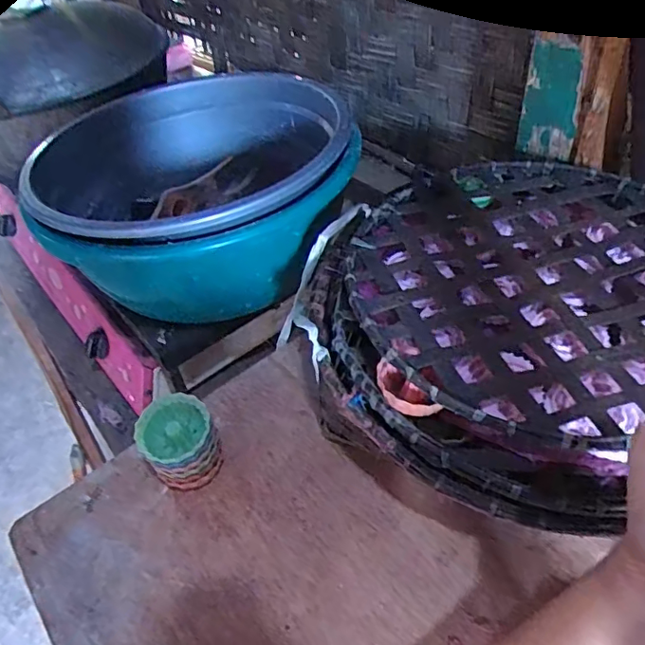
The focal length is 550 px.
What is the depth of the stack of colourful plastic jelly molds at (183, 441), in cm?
49.0
